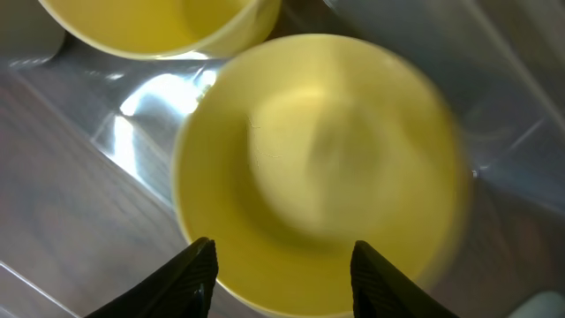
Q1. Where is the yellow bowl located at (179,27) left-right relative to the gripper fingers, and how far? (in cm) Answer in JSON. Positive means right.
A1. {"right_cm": -5.6}

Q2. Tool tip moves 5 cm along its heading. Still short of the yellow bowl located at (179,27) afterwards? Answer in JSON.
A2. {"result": true}

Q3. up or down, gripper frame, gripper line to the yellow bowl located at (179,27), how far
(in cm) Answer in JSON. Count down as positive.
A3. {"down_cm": -7.1}

